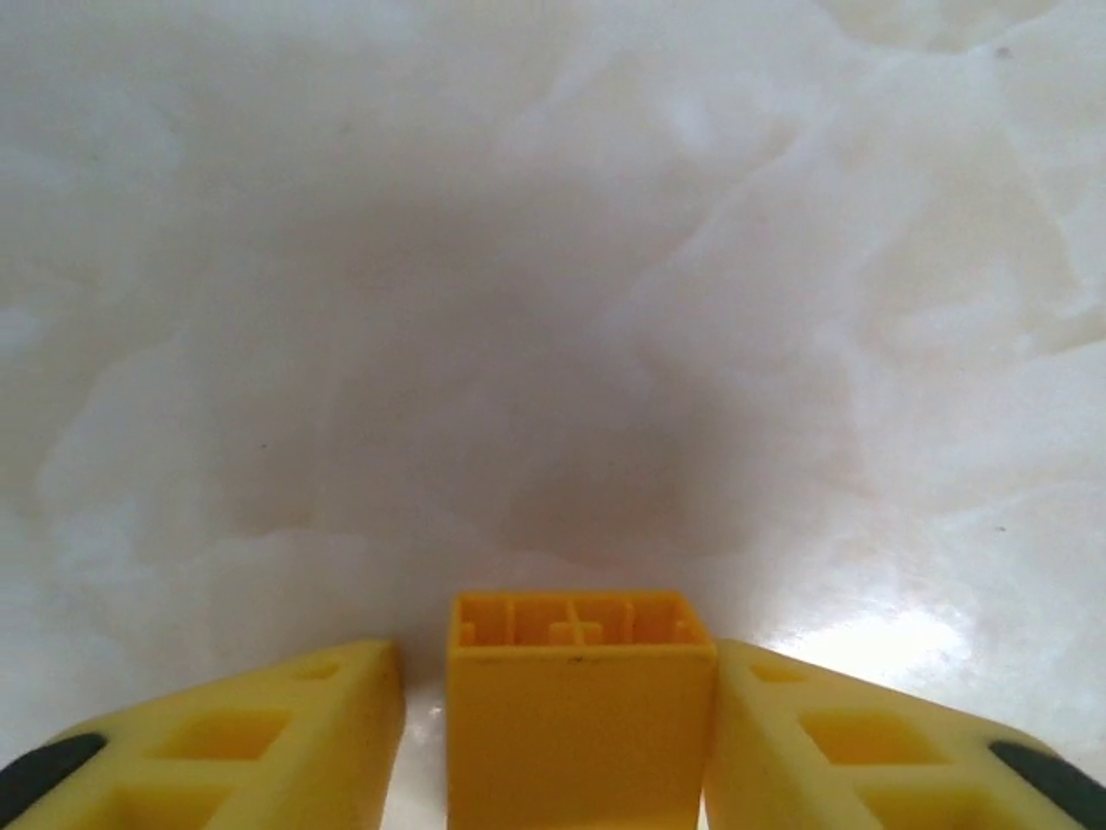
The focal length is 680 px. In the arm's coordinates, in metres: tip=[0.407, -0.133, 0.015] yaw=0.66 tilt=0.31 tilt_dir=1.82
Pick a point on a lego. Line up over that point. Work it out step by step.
Lego: at (578, 699)
Where the gripper would land: (547, 669)
Offset right in the picture ≈ 0.002 m
Offset up in the picture ≈ 0.004 m
Picture right, in the arm's axes = (cos(yaw), sin(yaw)) = (cos(0.66), sin(0.66)) = (0.790, 0.613)
Picture up, in the arm's axes = (-sin(yaw), cos(yaw)) = (-0.613, 0.790)
Move = offset right × picture right + offset up × picture up = 0.002 × (0.790, 0.613) + 0.004 × (-0.613, 0.790) = (-0.001, 0.004) m
Goal = tip + move = (0.407, -0.133) + (-0.001, 0.004) = (0.406, -0.129) m
Length of the move = √((-0.001)² + 0.004²) = 0.004 m
Lined up to begin with (within 0.02 m)? 0.004 < 0.02, so yes
